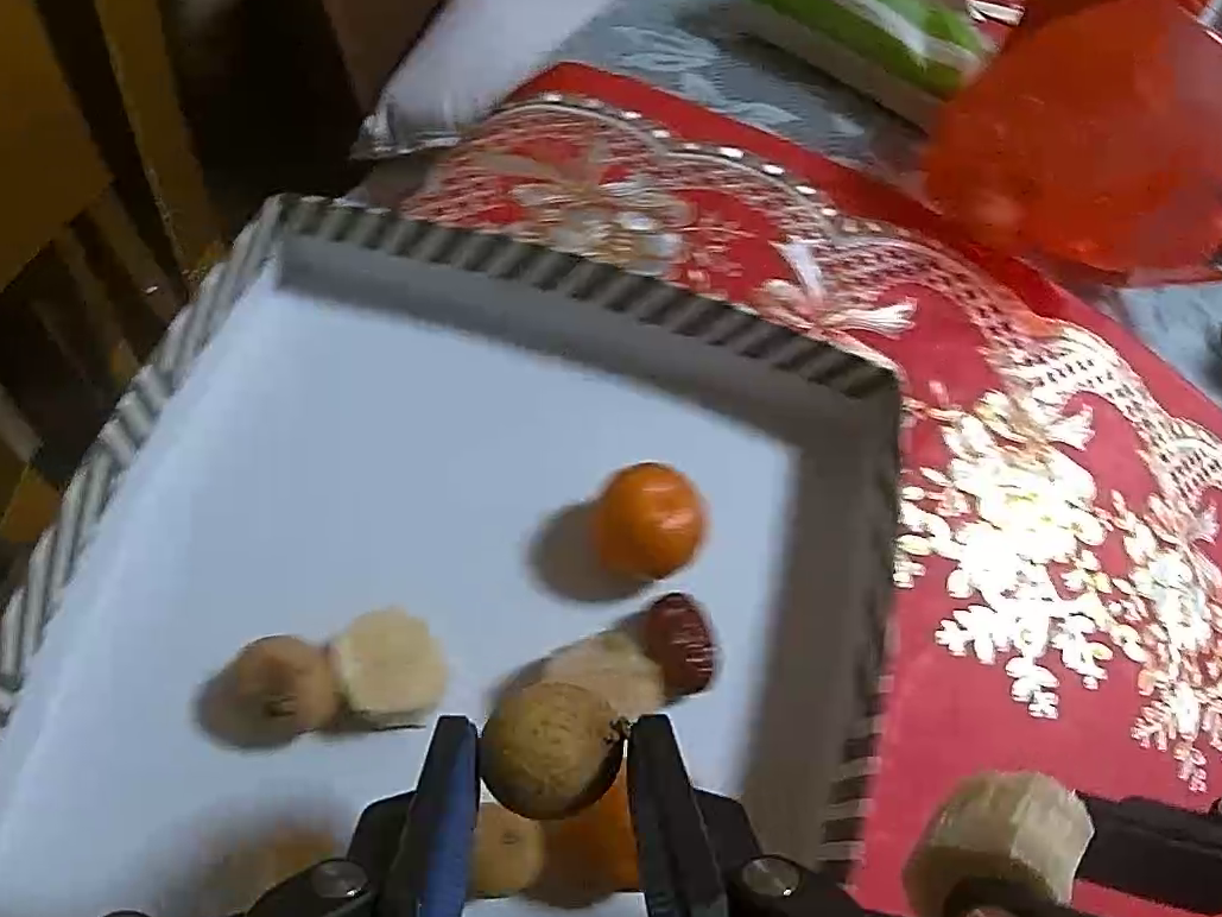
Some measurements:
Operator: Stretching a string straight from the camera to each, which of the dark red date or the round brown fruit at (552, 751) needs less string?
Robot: the round brown fruit
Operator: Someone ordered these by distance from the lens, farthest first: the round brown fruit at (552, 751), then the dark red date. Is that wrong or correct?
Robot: wrong
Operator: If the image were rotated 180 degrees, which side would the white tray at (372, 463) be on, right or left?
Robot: right
